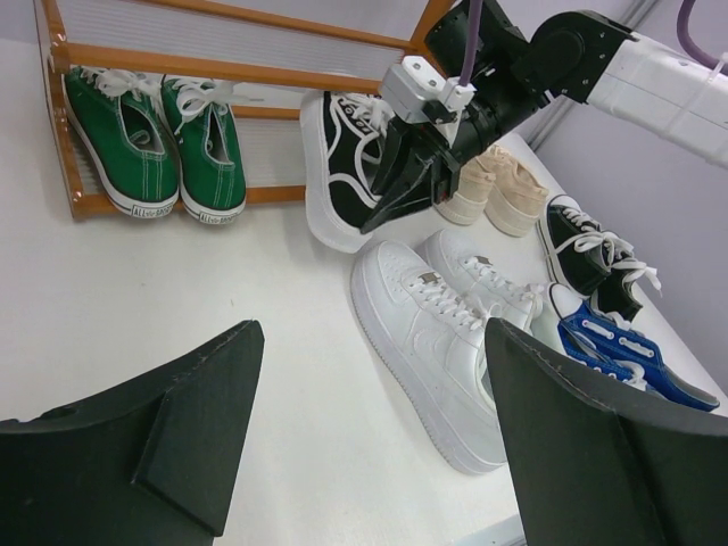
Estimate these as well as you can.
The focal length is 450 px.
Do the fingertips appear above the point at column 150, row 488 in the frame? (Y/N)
Y
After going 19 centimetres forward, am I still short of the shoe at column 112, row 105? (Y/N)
Y
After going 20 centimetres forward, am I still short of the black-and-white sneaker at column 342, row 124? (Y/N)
Y
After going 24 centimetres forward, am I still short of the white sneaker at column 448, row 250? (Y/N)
Y
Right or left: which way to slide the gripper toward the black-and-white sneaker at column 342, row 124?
left
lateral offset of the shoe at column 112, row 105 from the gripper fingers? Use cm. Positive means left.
26.0
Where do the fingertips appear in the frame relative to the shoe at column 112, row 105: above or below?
below
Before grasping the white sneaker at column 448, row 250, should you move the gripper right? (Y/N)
Y
